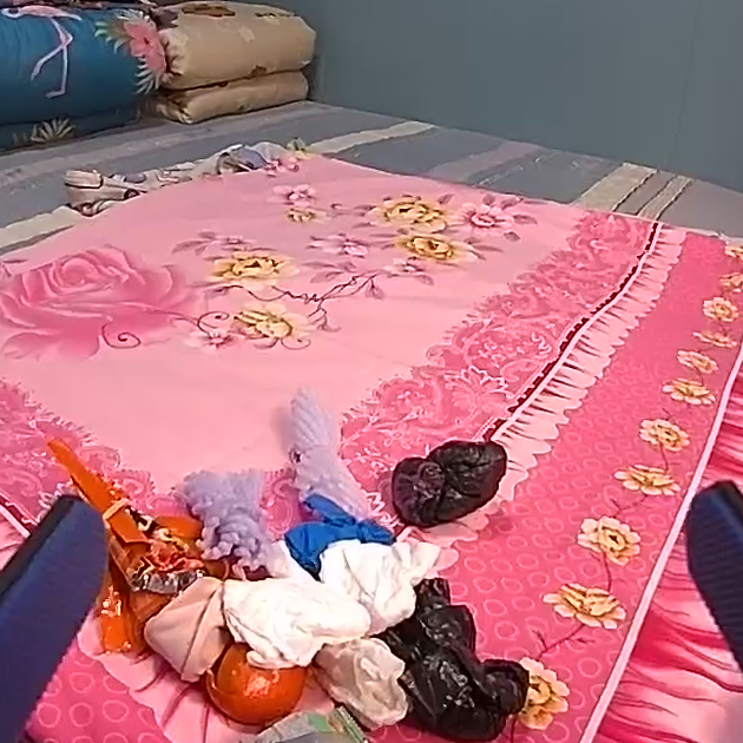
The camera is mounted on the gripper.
Assuming x increases rightward, does the orange wrapper have a smaller x-coordinate than the image's centre pixel?
yes

If this picture were rotated 180 degrees, would the tangerine at pixel (257, 685) end up to the right or left of the orange wrapper?
left

If you read the photo like a line of English text, does the tangerine at pixel (257, 685) come after or before the middle?
before

